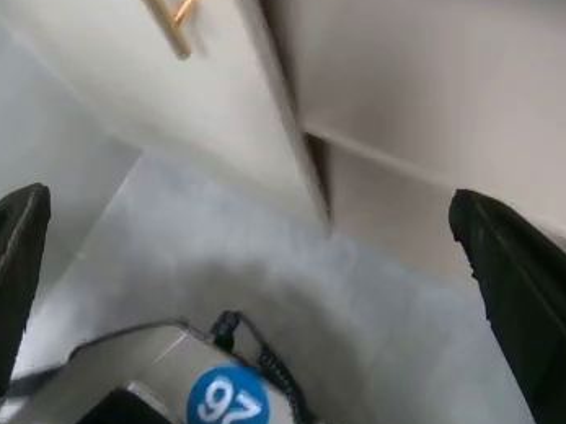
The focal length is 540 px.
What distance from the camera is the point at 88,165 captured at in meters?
0.973

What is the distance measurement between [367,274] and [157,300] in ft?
1.288

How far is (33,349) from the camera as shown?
1026 millimetres

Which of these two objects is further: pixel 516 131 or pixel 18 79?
pixel 18 79

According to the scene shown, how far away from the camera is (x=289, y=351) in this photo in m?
0.919

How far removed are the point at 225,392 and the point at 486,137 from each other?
0.430m

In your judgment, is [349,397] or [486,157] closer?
[486,157]

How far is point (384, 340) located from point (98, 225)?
594mm

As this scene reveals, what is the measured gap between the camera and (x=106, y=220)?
1.060 metres

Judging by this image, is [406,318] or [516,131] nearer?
[516,131]

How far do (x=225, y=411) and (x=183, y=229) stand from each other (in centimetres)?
44.0

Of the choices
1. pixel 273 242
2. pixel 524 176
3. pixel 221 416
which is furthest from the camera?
pixel 273 242

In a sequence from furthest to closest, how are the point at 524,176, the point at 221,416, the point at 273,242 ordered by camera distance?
the point at 273,242
the point at 221,416
the point at 524,176

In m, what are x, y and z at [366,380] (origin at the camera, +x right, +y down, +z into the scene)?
(0.131, 0.272, 0.877)

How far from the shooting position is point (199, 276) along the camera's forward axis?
38.84 inches

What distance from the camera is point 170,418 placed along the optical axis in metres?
0.656

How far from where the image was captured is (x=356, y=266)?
0.920 m

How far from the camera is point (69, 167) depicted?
0.934 m

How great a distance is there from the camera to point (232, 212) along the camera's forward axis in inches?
39.23

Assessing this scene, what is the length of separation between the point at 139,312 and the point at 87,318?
0.381ft

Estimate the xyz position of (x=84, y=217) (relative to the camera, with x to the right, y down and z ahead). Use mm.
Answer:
(-395, 12, 1024)

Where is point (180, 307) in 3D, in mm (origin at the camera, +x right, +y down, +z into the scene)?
(-192, 179, 983)

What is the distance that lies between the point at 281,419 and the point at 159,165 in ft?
1.932
